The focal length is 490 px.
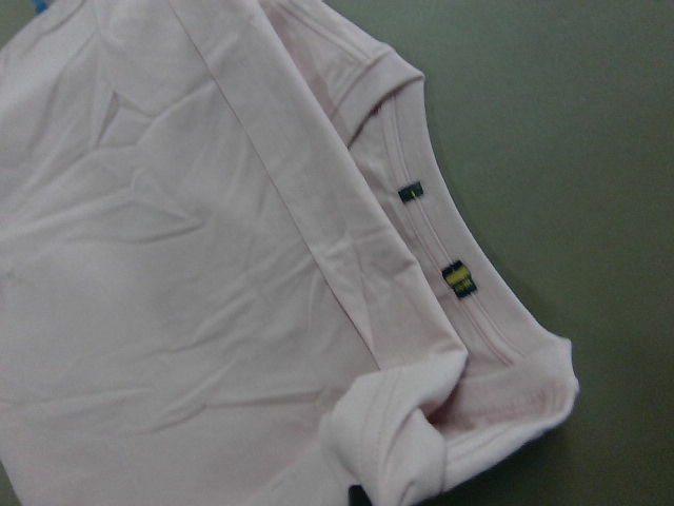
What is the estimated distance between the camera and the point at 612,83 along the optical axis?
23.1 centimetres

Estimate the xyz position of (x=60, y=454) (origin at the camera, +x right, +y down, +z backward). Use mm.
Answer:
(-178, 130, -311)

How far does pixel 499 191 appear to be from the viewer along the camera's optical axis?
0.24 m

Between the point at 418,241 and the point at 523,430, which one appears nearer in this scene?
the point at 523,430

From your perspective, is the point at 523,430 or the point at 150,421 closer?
the point at 523,430

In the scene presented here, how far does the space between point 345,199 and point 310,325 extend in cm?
7.2

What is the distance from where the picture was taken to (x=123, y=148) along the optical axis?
29.6cm

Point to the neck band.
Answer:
(495,327)

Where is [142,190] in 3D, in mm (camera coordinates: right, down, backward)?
(-118, -37, -294)

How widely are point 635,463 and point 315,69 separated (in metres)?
0.25

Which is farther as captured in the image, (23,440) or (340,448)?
(23,440)

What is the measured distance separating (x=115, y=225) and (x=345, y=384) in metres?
0.17

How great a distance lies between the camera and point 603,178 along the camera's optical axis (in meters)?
0.23

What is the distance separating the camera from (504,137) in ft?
0.80

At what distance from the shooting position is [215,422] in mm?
284

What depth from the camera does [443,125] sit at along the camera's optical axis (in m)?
0.25

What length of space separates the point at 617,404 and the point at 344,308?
0.14 metres

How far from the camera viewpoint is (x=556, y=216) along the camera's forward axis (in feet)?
0.78
